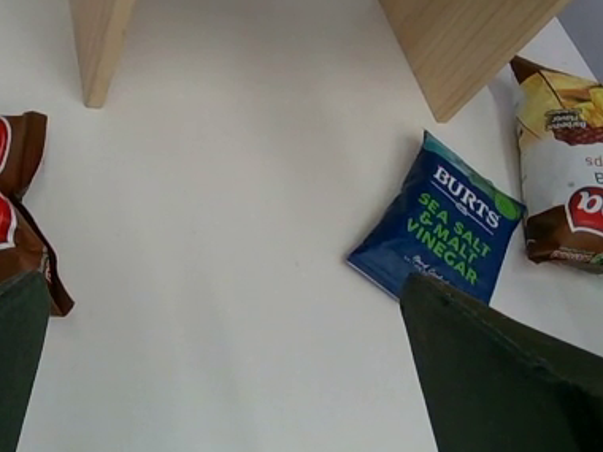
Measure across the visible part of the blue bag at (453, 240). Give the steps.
Real size ≈ 11.6 cm
Opposite edges: (393, 203), (499, 269)
Size in the image = √((499 − 393)² + (269 − 203)²) = 125 px
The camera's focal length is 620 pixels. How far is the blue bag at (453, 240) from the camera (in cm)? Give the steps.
Distance = focal length × real size ÷ size in the image = 620 × 11.6 ÷ 125 = 57.5 cm
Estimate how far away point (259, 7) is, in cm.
67.0
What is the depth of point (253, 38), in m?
0.640
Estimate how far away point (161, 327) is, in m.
0.444
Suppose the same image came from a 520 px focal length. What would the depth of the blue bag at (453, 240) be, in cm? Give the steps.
Distance = focal length × real size ÷ size in the image = 520 × 11.6 ÷ 125 = 48.3 cm
